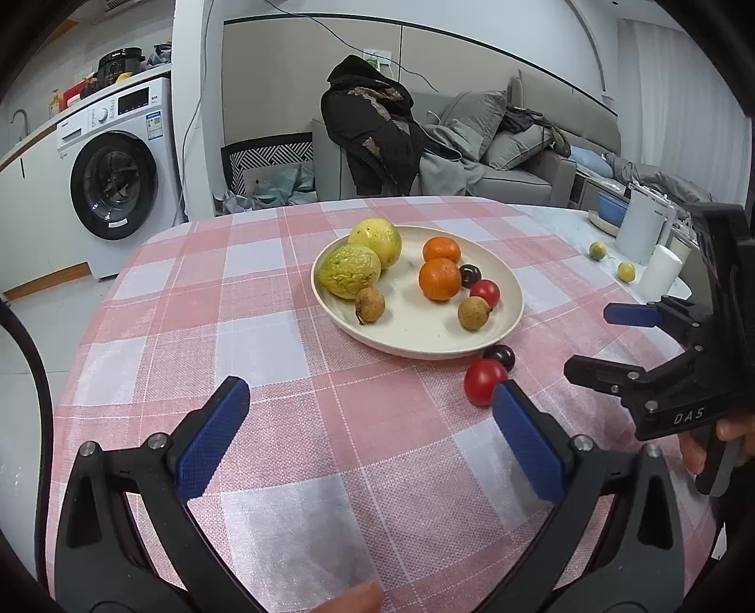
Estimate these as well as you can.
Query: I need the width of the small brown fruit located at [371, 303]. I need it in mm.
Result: Approx. 25 mm
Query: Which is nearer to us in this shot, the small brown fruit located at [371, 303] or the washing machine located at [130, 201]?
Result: The small brown fruit
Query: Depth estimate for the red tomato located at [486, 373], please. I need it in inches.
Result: Approx. 6.9 in
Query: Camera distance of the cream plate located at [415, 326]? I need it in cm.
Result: Approx. 24.3 cm
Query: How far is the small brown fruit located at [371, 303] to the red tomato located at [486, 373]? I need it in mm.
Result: Approx. 106 mm
